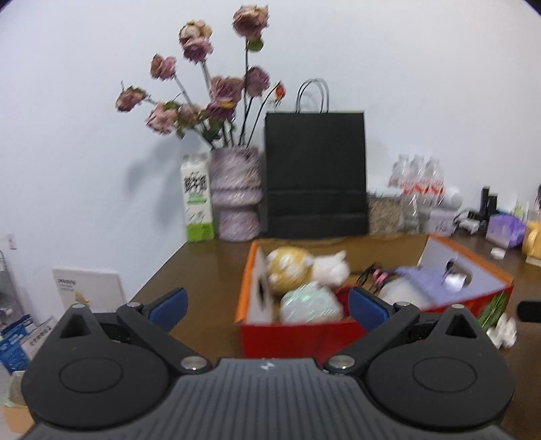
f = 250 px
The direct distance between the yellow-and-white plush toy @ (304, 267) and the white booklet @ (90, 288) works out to 98.5 cm.
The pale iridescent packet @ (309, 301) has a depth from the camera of 26.4 cm.
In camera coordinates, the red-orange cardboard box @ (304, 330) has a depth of 19.5 cm.
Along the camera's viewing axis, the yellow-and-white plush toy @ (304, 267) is 30.5 cm out.
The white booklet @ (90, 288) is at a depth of 84.6 cm.
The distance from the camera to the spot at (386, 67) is 62.3 cm.
